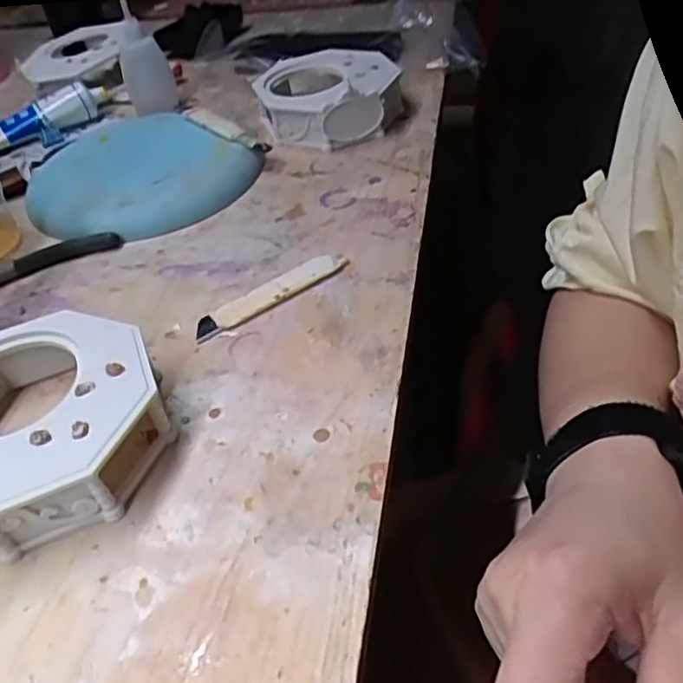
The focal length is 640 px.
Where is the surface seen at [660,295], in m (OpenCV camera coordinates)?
(0.159, -0.023, 0.317)

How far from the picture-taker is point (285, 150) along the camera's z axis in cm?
51.0

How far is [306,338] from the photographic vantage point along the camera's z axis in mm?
355

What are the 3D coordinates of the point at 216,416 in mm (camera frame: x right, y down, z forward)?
(-63, 38, 321)

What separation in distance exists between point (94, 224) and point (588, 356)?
33.5 centimetres

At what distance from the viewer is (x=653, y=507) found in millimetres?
214

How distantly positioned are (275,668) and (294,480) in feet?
0.263

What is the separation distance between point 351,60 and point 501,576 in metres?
0.468

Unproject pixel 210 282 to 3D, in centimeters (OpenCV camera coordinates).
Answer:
(-8.3, -3.7, 40.4)

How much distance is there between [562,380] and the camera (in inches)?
12.70

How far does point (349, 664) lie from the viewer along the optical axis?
8.96 inches

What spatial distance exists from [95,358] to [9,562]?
9.6cm

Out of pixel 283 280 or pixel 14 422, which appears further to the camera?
pixel 283 280

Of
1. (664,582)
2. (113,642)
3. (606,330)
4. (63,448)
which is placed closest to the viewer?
(664,582)

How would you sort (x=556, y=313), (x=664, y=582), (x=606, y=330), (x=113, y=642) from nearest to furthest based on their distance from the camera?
(x=664, y=582), (x=113, y=642), (x=606, y=330), (x=556, y=313)

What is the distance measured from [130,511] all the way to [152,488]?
1.4 cm

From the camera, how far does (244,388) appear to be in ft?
1.087

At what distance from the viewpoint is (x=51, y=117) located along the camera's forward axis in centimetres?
59.4

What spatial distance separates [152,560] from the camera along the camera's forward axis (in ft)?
0.873

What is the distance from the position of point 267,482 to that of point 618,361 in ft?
0.580

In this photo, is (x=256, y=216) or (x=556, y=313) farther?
(x=256, y=216)

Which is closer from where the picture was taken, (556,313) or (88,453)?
(88,453)

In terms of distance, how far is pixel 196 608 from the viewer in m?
0.249
